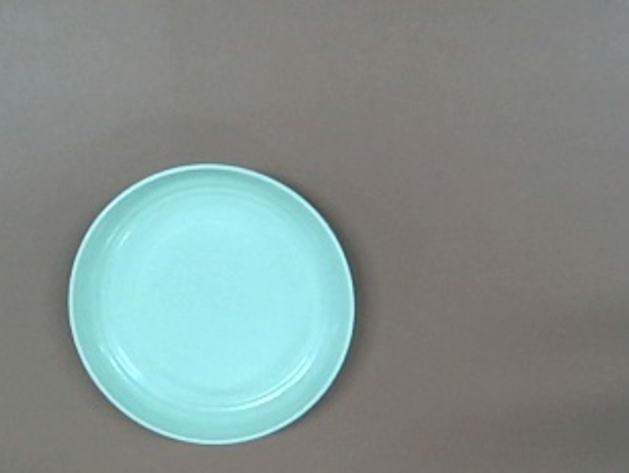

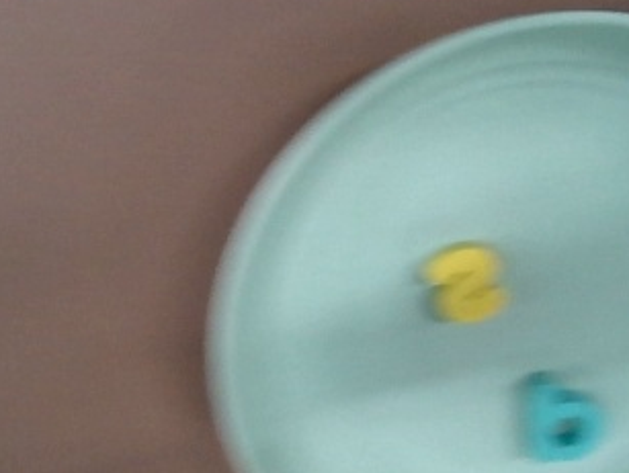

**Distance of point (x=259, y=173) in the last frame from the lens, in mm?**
Maybe 244 millimeters.

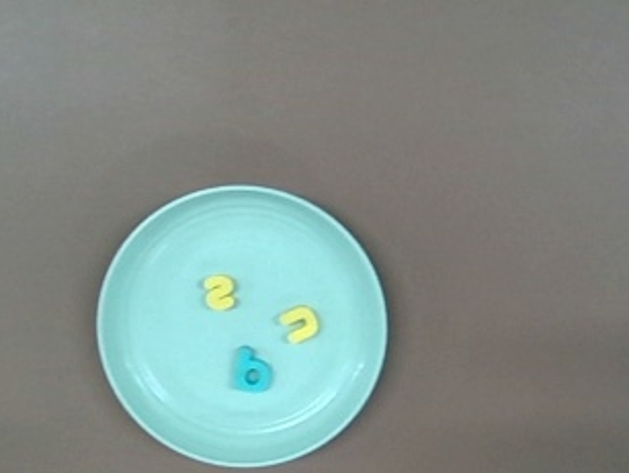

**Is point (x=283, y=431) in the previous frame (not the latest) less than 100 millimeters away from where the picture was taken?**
no

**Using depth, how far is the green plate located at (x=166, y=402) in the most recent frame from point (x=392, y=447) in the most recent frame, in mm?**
Close to 167 millimeters.

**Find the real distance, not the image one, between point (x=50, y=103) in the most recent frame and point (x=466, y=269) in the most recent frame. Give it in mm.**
Roughly 310 millimeters.

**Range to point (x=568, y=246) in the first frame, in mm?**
Looks like 566 millimeters.

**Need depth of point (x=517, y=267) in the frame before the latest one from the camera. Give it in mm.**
It's 245 millimeters away.

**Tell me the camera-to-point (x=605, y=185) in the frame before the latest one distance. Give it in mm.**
About 236 millimeters.

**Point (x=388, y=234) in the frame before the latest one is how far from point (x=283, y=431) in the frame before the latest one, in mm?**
Somewhere around 72 millimeters.

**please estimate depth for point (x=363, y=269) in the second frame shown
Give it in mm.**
It's 243 millimeters away.

